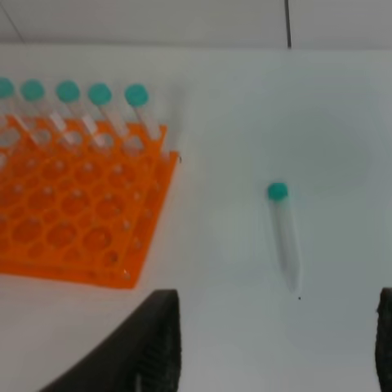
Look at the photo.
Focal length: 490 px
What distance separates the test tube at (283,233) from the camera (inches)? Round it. Around 19 in.
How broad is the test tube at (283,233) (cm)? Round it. Around 2 cm.
